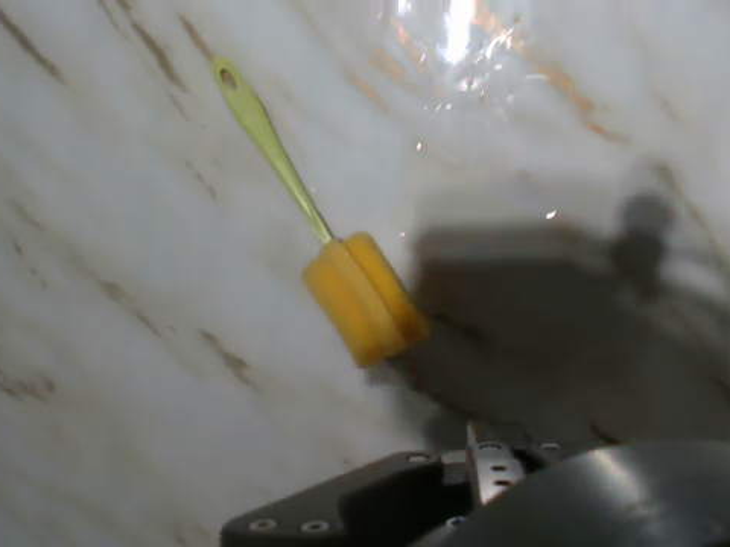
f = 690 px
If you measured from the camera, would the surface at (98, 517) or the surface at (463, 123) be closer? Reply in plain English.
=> Closer: the surface at (463, 123)
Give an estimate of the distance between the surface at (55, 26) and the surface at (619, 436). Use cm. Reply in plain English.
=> The distance is about 42.5 cm.
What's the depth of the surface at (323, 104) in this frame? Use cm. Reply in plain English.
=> 40.7 cm.
